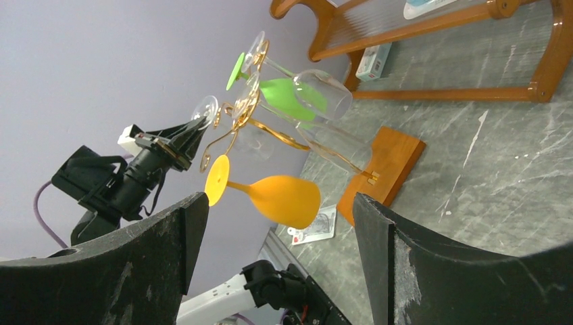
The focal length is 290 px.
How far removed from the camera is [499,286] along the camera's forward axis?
0.048 meters

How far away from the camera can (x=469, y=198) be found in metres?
0.437

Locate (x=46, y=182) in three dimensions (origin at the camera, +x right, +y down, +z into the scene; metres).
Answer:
(-0.596, 0.052, 0.706)

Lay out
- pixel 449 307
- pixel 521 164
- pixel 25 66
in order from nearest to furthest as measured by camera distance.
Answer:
1. pixel 449 307
2. pixel 521 164
3. pixel 25 66

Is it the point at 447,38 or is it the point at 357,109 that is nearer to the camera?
the point at 447,38

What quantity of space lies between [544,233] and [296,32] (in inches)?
29.39

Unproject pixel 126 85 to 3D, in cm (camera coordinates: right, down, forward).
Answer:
(-41.6, -18.9, 72.9)

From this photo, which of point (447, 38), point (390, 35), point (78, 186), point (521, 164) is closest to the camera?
point (521, 164)

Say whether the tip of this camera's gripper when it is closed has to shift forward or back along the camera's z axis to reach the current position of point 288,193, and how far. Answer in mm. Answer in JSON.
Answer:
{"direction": "forward", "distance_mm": 305}

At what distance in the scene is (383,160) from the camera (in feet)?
1.949

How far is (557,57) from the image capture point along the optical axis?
1.237 feet

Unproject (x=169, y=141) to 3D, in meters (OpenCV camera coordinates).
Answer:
(-0.201, -0.032, 0.479)

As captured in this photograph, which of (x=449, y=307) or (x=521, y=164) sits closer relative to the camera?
(x=449, y=307)

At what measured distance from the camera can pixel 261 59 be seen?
406mm

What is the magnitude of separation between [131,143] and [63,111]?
319 millimetres

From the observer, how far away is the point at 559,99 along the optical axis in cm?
38.3

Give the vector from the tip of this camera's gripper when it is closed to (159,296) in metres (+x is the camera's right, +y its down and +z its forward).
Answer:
(-0.037, 0.025, -0.055)

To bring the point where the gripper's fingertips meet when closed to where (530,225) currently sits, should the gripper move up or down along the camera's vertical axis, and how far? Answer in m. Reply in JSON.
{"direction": "down", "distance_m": 0.060}

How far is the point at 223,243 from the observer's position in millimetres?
896

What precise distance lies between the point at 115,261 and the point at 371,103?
0.729 m

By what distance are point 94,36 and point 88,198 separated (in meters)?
0.455

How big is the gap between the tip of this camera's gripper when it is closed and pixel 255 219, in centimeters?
79.6

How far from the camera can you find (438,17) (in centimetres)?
40.6

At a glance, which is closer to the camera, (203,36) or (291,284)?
(291,284)

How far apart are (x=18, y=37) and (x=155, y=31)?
281 mm

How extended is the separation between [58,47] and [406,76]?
80.2 centimetres

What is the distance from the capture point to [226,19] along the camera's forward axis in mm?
782
